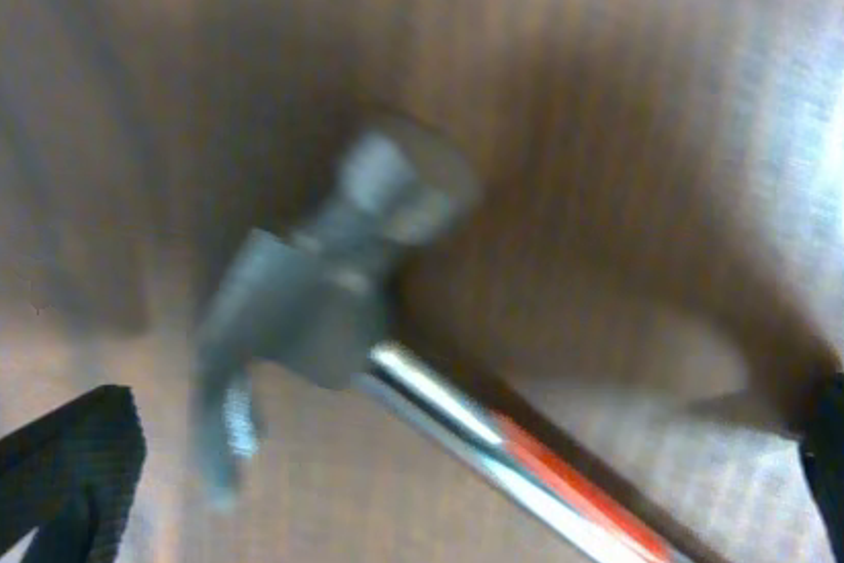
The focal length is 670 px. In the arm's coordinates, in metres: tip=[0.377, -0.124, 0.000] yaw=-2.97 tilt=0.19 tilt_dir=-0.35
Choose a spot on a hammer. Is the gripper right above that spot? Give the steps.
Hammer: at (300, 306)
Spot straight below the gripper: (452, 400)
Error right in the picture ≈ -0.021 m
Error up in the picture ≈ 0.018 m
Picture right, in the arm's axes = (cos(yaw), sin(yaw)) = (cos(-2.97), sin(-2.97)) = (-0.985, -0.171)
Picture up, in the arm's axes = (-sin(yaw), cos(yaw)) = (0.171, -0.985)
Move = error right × picture right + error up × picture up = -0.021 × (-0.985, -0.171) + 0.018 × (0.171, -0.985) = (0.024, -0.014) m
Goal = tip + move = (0.377, -0.124) + (0.024, -0.014) = (0.401, -0.138) m
Length of the move = √(0.024² + (-0.014)²) = 0.028 m
Lined up (within 0.02 m)? 0.028 ≥ 0.02, so no
